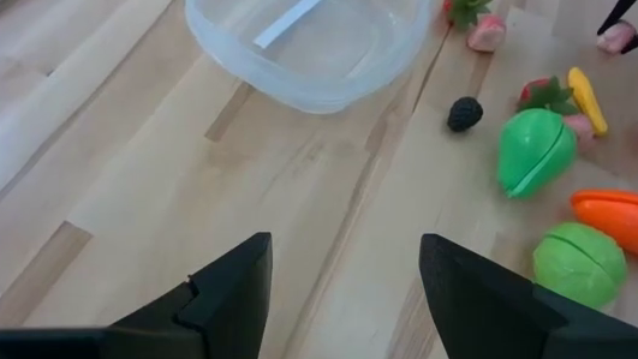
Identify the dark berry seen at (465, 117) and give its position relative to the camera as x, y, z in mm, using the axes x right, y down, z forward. 115, -48, 290
